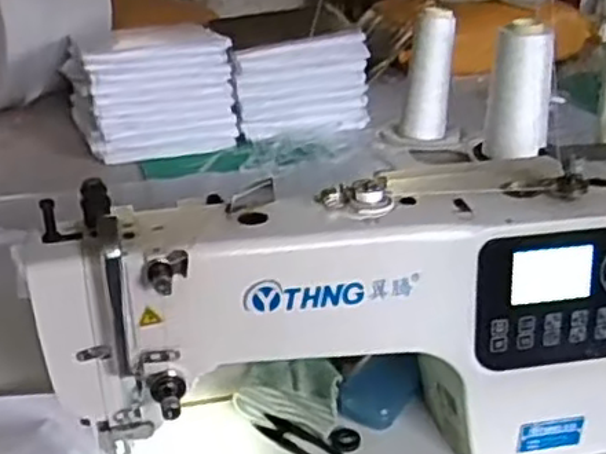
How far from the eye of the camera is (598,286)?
0.596 meters

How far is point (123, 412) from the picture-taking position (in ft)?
1.915

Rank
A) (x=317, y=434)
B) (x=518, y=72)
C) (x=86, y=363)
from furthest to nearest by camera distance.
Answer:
1. (x=518, y=72)
2. (x=317, y=434)
3. (x=86, y=363)

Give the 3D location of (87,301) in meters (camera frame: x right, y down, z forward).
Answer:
(-0.141, 0.049, 0.529)

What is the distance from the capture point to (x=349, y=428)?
705 mm

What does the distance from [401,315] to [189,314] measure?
15.1cm

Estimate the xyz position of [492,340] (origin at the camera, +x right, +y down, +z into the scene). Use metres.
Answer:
(0.140, 0.084, 0.590)

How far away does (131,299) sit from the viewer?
20.91 inches

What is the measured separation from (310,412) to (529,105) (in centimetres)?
49.0

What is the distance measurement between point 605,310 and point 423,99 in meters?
0.532

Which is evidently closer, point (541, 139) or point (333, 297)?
point (333, 297)

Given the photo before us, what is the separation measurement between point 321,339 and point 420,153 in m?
0.580

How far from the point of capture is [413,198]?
59.9cm

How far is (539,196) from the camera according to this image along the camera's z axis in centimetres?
60.9

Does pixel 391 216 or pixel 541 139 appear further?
pixel 541 139

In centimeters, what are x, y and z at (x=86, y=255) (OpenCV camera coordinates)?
(-14.0, 1.8, 52.4)

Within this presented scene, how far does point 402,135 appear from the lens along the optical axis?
3.642 ft

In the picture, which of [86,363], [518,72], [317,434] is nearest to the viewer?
[86,363]

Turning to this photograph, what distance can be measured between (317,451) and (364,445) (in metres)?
0.045

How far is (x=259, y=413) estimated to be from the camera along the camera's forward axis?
28.28 inches

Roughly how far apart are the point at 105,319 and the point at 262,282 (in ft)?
0.349

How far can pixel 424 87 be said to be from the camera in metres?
1.077
